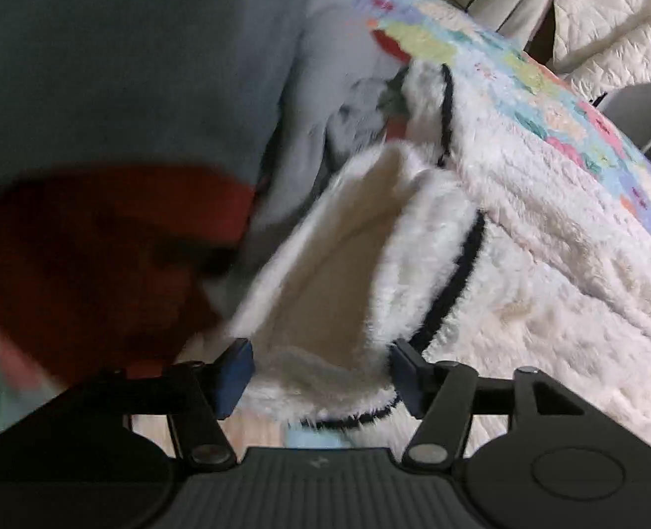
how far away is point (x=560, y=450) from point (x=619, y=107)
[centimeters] About 159.5 cm
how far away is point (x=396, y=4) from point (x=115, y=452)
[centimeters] About 71.0 cm
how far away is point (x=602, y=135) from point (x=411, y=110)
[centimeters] About 53.7 cm
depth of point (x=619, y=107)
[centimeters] About 100.8 cm
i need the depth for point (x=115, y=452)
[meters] About 0.055 m
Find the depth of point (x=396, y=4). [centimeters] About 53.5 cm
